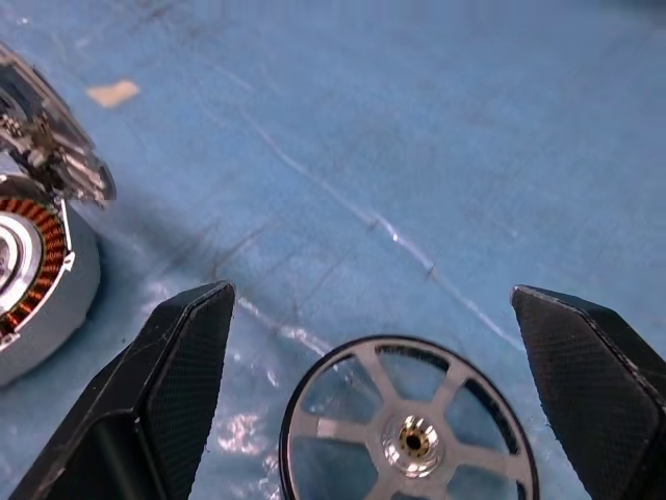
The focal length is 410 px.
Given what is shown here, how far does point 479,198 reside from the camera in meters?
0.213

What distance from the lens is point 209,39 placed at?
28.9 centimetres

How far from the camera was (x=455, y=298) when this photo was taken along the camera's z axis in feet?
0.600

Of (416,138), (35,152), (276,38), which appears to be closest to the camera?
(35,152)

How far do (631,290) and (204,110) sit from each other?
0.244 meters

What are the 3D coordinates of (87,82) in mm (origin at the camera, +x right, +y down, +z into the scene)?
(-161, -113, 271)

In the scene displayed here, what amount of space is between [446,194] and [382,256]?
0.053 m

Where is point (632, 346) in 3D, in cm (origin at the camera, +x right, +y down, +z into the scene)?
(5.2, 1.6, 6.9)

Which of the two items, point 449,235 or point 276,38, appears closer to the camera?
point 449,235

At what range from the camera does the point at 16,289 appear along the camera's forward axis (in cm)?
15.8

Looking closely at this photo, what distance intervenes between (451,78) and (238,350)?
212mm

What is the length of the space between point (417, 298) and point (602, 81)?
19.8cm

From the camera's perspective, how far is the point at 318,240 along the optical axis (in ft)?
0.662

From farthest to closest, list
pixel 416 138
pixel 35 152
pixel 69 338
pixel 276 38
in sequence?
pixel 276 38, pixel 416 138, pixel 69 338, pixel 35 152

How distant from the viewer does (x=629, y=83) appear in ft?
0.832

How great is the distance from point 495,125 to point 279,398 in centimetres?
19.3

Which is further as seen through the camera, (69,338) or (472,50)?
(472,50)

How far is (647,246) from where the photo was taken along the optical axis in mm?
194

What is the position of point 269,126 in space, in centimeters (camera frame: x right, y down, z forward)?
(-3.6, -7.5, 24.5)

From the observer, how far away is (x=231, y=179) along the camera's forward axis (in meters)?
0.224

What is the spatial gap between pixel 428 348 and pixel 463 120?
144 mm

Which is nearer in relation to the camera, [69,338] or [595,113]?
[69,338]

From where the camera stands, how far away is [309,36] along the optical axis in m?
0.287
